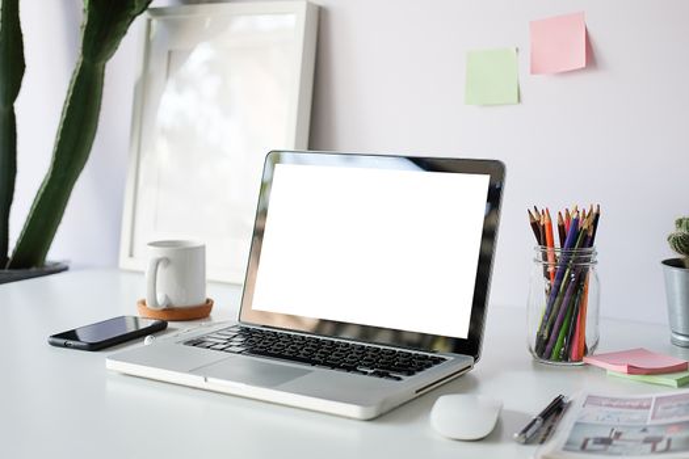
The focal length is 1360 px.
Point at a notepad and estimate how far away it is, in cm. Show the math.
Location: (637, 362)
Edge pixels: (584, 359), (687, 365)
Apparent size = √((687 - 584)² + (365 - 359)²) = 103 px
Physical size ≈ 10.2 cm
Depth = focal length · physical size / apparent size = 1360 · 10.2 / 103 = 134.7 cm
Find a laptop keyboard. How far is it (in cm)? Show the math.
Location: (318, 352)
Edge pixels: (187, 341), (441, 362)
Apparent size = √((441 - 187)² + (362 - 341)²) = 255 px
Physical size ≈ 25.3 cm
Depth = focal length · physical size / apparent size = 1360 · 25.3 / 255 = 134.9 cm
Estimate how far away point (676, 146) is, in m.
1.544
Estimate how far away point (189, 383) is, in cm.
126.9
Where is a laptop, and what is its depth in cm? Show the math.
Location: (351, 285)
Edge pixels: (134, 375), (500, 190)
Apparent size = √((500 - 134)² + (375 - 190)²) = 410 px
Physical size ≈ 42.5 cm
Depth = focal length · physical size / apparent size = 1360 · 42.5 / 410 = 141.0 cm
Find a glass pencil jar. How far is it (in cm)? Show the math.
Location: (563, 304)
Edge pixels: (561, 363), (566, 249)
Apparent size = √((566 - 561)² + (363 - 249)²) = 114 px
Physical size ≈ 11.6 cm
Depth = focal length · physical size / apparent size = 1360 · 11.6 / 114 = 138.4 cm
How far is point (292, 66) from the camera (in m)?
1.726
